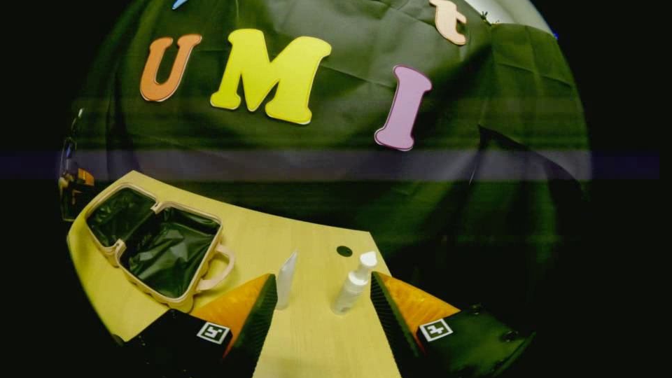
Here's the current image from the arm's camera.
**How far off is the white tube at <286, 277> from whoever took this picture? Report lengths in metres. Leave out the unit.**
0.374

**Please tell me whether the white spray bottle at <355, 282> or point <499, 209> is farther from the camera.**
point <499, 209>

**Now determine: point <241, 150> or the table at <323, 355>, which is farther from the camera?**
point <241, 150>

